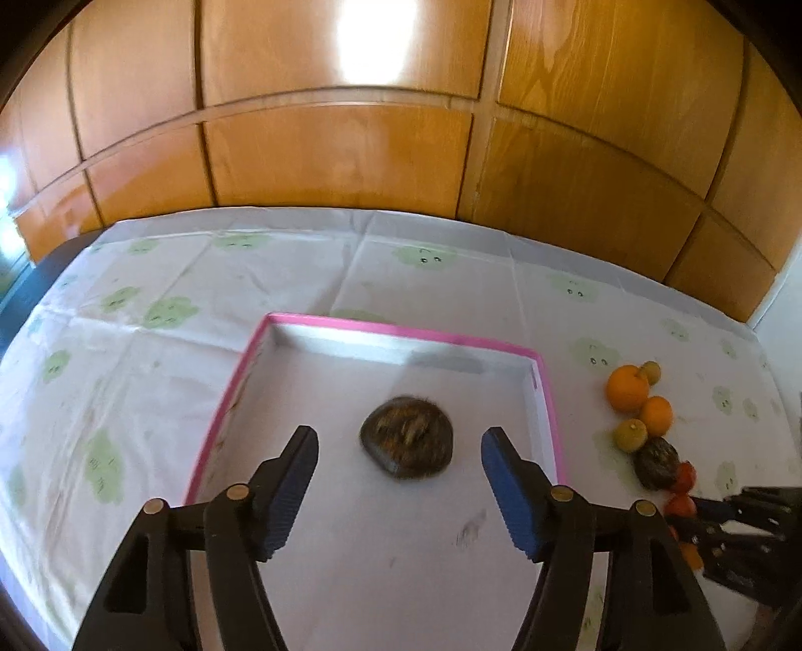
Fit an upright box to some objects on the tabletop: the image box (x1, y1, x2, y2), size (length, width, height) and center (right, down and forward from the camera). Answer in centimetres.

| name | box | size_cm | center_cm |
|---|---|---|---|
| dark green round vegetable | [360, 396, 453, 479] | [4.6, 4.0, 2.8] | [0.4, 6.4, 15.6] |

